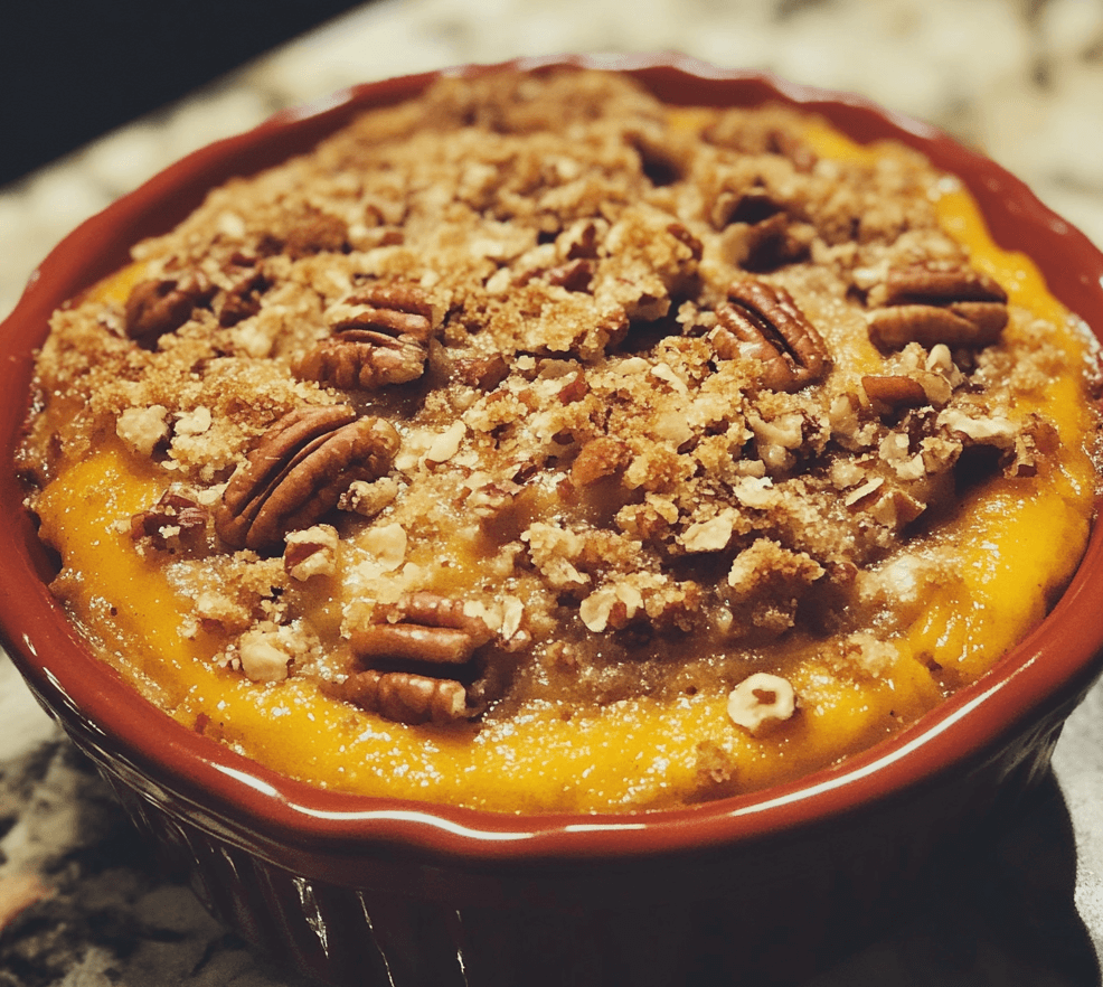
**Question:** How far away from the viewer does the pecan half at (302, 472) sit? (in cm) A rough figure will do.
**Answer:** 25 centimeters

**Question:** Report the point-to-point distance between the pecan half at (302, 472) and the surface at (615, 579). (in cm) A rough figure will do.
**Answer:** 5 centimeters

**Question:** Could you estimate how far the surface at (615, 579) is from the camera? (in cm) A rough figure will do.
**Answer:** 25 centimeters

